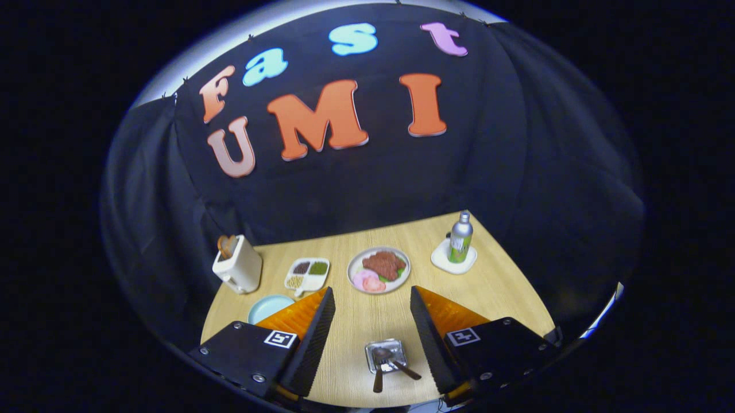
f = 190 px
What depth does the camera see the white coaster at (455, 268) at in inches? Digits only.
20.9

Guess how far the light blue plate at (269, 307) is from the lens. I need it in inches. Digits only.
18.8

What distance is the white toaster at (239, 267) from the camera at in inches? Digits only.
19.8

